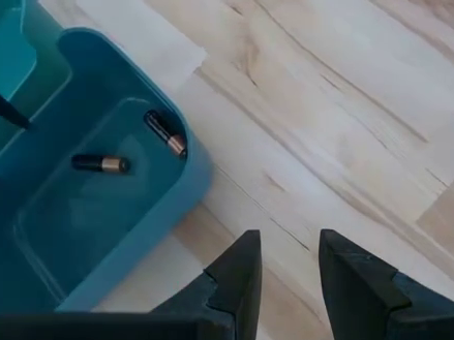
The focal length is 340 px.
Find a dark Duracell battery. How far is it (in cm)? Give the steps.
Position in the image: (96, 163)
Edges: (71, 161), (129, 165)
Size in pixels = √((129 − 71)² + (165 − 161)²) = 58 px
Actual size ≈ 5.3 cm
Depth = focal length × actual size ÷ size in pixels = 340 × 5.3 ÷ 58 = 31.1 cm
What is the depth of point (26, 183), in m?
0.287
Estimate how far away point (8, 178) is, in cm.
27.3
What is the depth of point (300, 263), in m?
0.249
